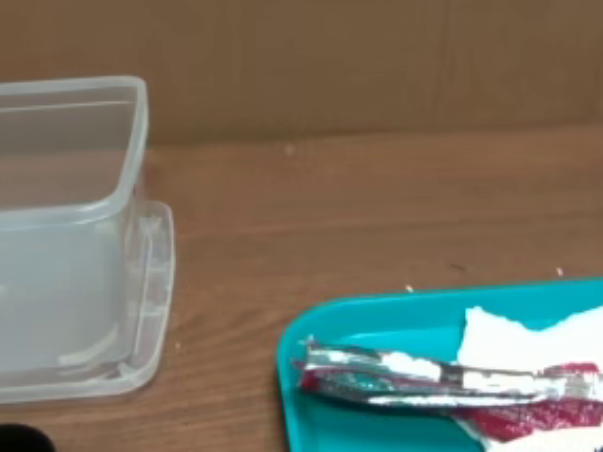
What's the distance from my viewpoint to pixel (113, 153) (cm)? 45.8
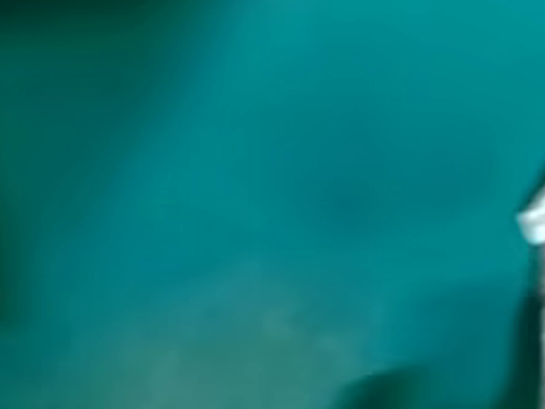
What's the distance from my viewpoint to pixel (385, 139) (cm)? 11.4
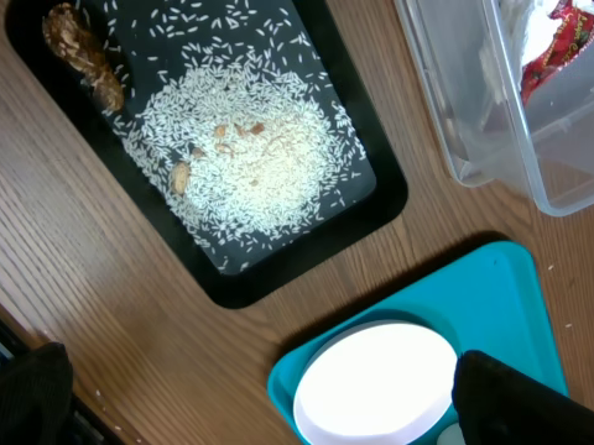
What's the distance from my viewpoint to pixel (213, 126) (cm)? 31.3
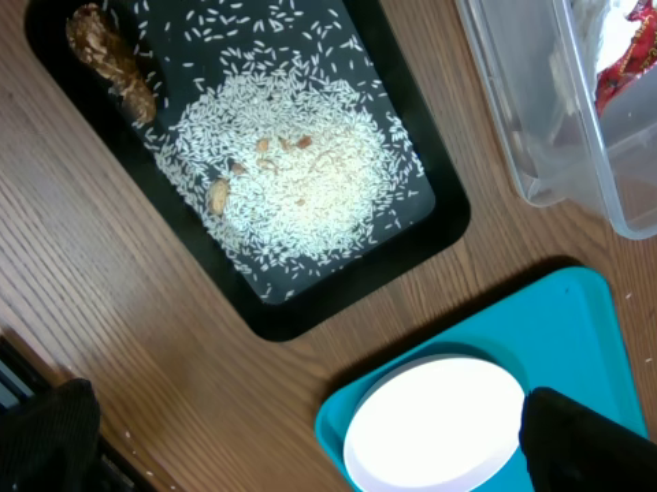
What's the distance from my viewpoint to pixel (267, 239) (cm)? 34.5
